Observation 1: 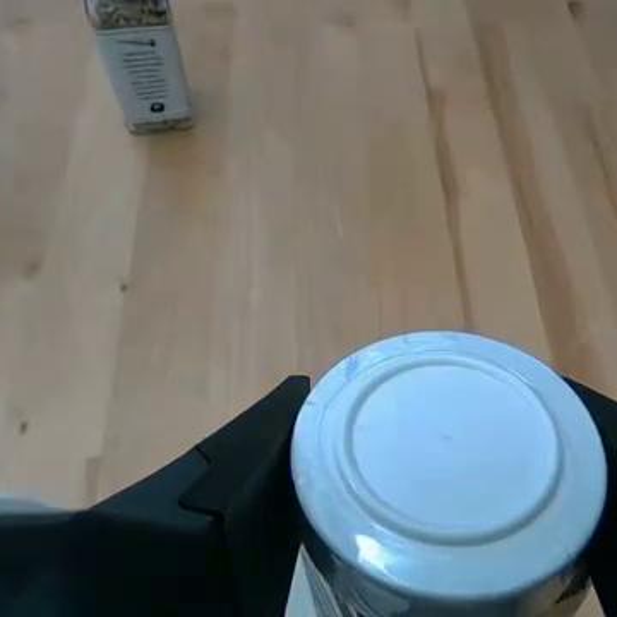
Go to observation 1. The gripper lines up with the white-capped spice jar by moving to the left.
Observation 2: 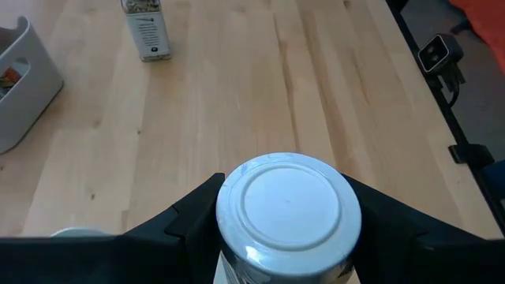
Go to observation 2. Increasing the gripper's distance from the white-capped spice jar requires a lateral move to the right.
